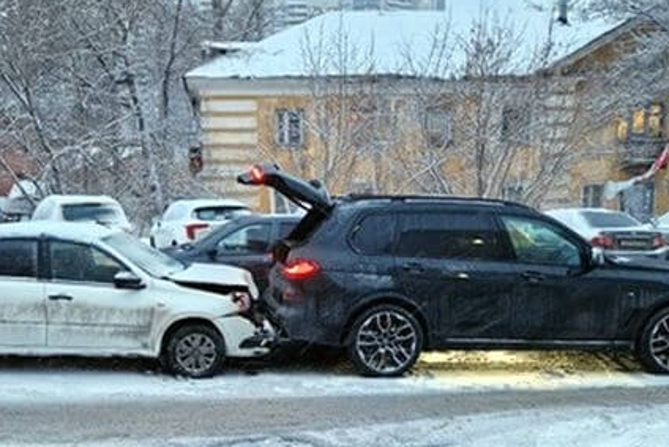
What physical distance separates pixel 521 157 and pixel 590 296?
433 inches

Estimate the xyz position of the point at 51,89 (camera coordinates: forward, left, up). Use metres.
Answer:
(20.79, 8.09, 3.84)

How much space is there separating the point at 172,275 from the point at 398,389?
2.58 meters

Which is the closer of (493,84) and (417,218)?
(417,218)

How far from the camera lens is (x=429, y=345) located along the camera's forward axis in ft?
24.2

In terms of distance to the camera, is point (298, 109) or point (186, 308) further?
point (298, 109)

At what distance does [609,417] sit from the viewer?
6.09 m

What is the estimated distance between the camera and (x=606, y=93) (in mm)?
19440

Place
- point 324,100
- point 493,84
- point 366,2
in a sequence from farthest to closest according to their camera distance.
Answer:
point 366,2 > point 324,100 > point 493,84

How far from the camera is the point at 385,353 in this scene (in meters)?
7.26

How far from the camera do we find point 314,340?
286 inches

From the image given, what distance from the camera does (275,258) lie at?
7.98m

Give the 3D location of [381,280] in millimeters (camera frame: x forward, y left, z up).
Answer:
(7235, -451, -556)

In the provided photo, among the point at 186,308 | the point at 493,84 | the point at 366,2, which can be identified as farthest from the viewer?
the point at 366,2

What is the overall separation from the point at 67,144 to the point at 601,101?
566 inches

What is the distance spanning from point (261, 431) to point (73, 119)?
18.1 m

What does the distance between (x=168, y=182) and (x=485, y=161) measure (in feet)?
34.1

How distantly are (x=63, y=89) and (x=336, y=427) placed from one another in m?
18.5

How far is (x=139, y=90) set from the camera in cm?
2262

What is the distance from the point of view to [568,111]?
18.0 m

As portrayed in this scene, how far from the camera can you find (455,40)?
1960 centimetres

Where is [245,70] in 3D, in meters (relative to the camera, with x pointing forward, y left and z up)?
(23.83, 2.88, 4.91)

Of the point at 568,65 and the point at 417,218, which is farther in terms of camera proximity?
the point at 568,65
